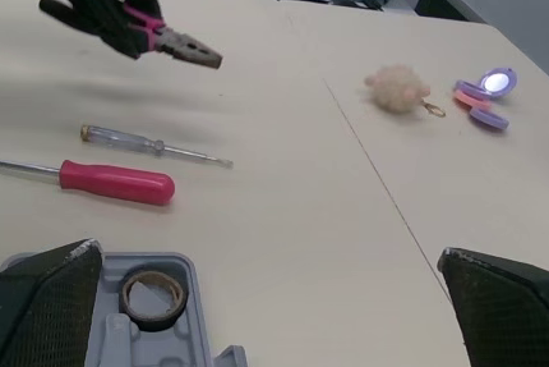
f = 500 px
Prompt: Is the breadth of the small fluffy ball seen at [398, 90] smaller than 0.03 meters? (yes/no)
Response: no

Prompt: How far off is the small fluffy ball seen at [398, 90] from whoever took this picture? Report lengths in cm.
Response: about 51.9 centimeters

